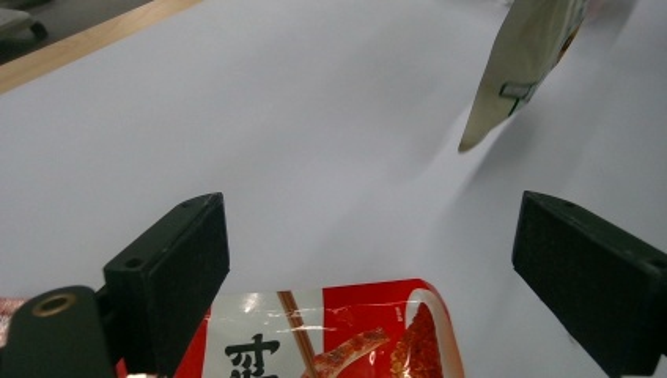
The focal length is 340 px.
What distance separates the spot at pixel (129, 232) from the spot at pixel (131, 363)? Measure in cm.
16.6 cm.
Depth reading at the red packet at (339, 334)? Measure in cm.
15.7 cm.
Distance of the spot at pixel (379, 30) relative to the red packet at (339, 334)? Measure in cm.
28.9 cm.
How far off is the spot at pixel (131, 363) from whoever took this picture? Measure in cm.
6.3 cm.
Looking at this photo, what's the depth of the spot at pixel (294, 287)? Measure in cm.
18.5 cm.
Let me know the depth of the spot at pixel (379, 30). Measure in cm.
33.6 cm.
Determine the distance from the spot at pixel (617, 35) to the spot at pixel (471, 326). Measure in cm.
33.9 cm.
